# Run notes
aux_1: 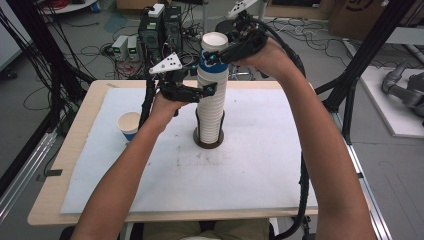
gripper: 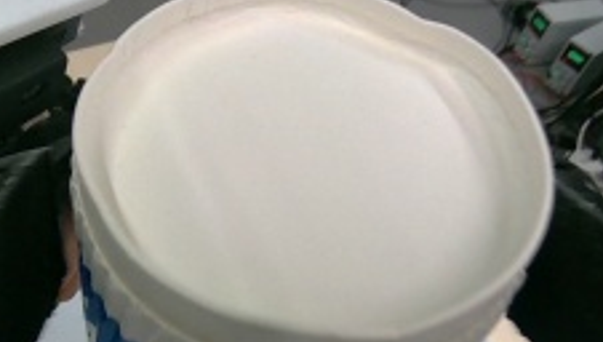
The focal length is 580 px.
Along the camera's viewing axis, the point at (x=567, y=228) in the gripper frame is 0.091 metres out.
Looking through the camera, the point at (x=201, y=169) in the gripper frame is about 0.079 metres away.
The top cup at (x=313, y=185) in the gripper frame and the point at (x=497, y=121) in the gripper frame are 0.033 metres apart.
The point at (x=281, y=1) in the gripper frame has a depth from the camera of 0.104 metres.
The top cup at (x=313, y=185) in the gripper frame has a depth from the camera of 0.081 metres.
